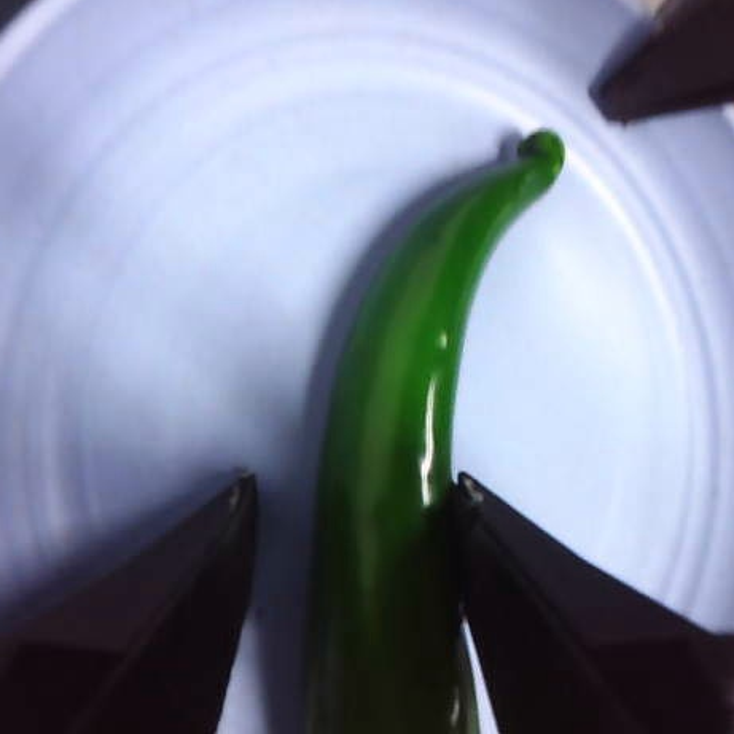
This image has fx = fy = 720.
jaws-to-plate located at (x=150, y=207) translation: left 37 millimeters, up 50 millimeters, forward 17 millimeters
Euclidean distance to the pepper from fingertips: 28 millimeters
